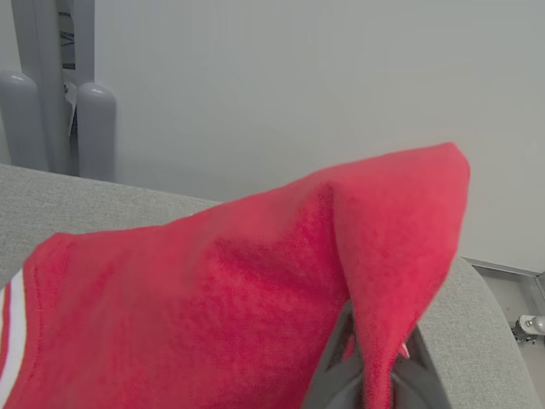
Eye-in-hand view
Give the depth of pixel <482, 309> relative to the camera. Looks like 12.5in.
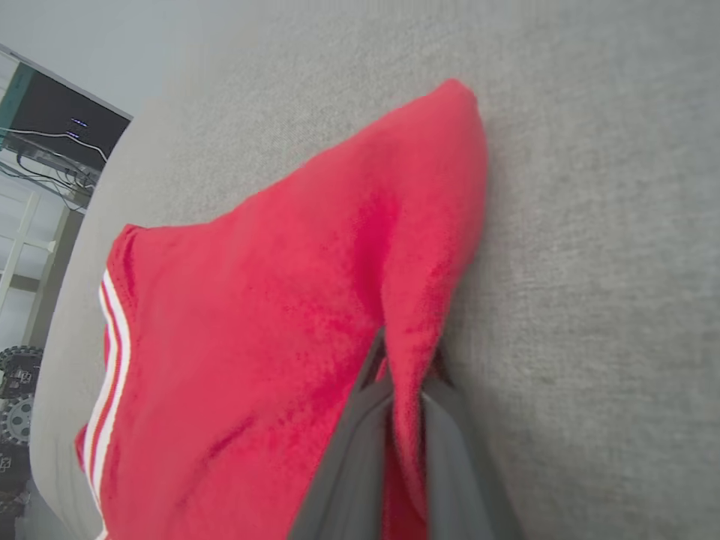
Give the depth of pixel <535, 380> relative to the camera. Looks like 2.9in.
